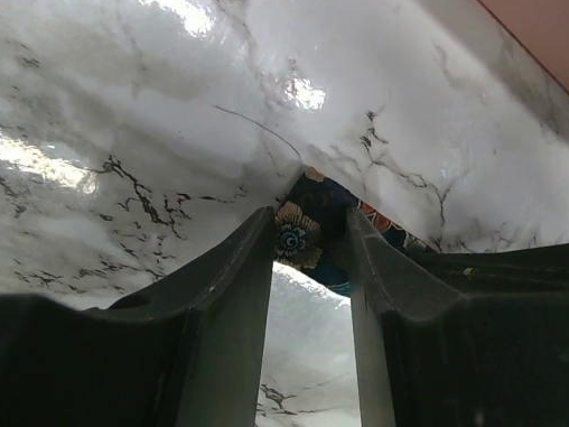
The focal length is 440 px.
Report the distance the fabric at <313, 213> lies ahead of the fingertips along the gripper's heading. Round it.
Around 1cm forward.
